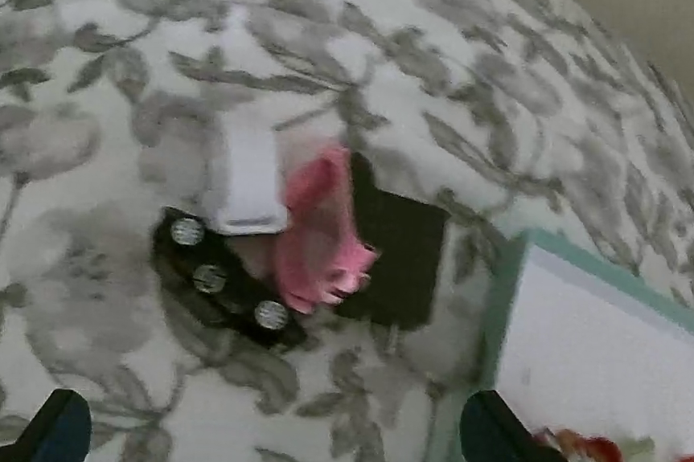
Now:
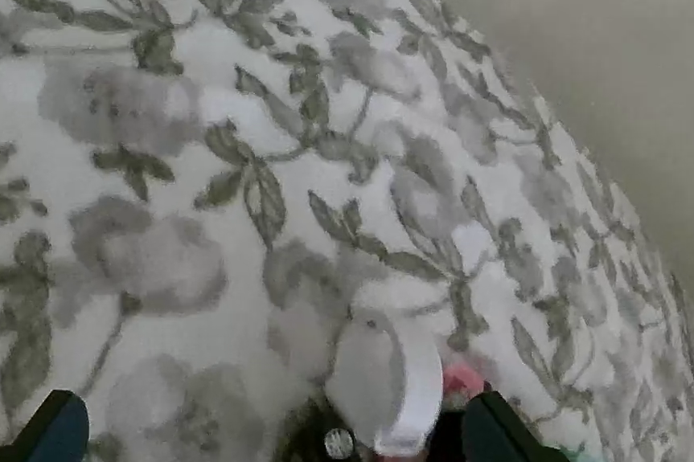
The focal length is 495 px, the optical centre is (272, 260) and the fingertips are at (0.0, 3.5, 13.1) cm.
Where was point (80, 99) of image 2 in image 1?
out of view
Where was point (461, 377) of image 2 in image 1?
[327, 155]
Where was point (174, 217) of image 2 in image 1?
[51, 105]
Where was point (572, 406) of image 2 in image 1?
[530, 192]
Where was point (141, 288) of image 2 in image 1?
[30, 164]
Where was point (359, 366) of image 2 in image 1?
[216, 169]
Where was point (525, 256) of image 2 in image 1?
[428, 55]
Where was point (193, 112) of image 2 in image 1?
[58, 26]
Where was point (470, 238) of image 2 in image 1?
[346, 47]
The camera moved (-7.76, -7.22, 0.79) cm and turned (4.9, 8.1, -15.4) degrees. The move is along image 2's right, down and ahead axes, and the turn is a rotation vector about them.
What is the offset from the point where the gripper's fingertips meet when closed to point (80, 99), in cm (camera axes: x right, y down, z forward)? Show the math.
In image 1: out of view, so can't triangulate
Depth by eye ≈ 19.8 cm
Right of the camera ≈ -8.5 cm
Down from the camera ≈ -7.1 cm
Offset = (right, down, depth) - fingertips = (-8.5, -7.1, 19.8) - (0.0, 3.5, 13.1) = (-8.5, -10.6, 6.7) cm
Would closing now pinch that exact spot? no
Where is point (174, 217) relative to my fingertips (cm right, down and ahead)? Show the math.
In image 1: (51, 105)
Lens distortion: too large to triangulate
Depth by eye ≈ 20.5 cm
Right of the camera = (x - centre x) × depth / focal length = (174 - 272) × 20.5 / 495 = -4.1 cm
Down from the camera = (y - centre y) × depth / focal length = (217 - 260) × 20.5 / 495 = -1.8 cm
Offset = (right, down, depth) - fingertips = (-4.1, -1.8, 20.5) - (0.0, 3.5, 13.1) = (-4.1, -5.3, 7.4) cm
Would closing now pinch that exact spot? no
